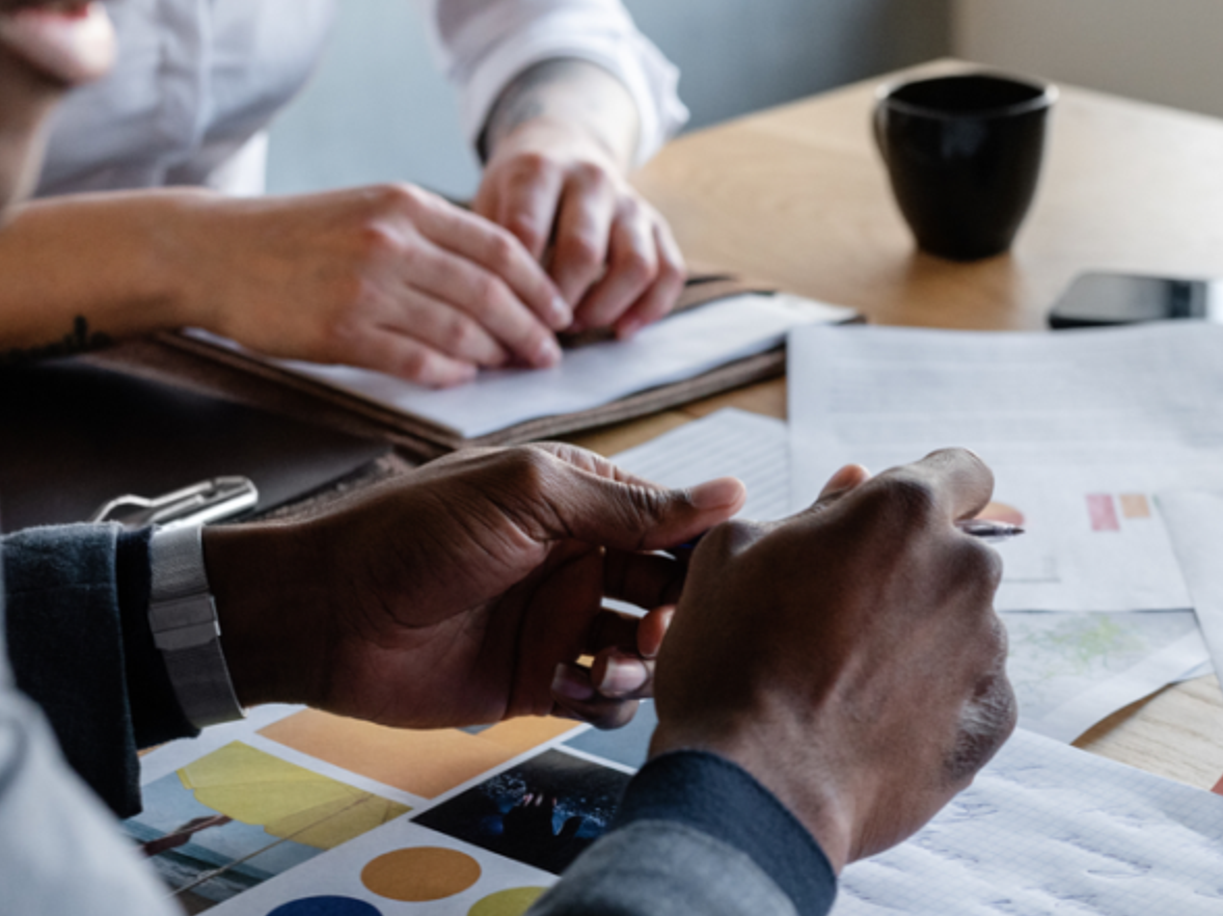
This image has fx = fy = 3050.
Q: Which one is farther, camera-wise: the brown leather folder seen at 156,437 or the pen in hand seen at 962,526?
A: The brown leather folder is farther.
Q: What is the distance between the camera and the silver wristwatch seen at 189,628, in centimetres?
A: Approximately 113cm.
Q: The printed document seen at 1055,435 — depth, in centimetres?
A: The depth is 137cm.
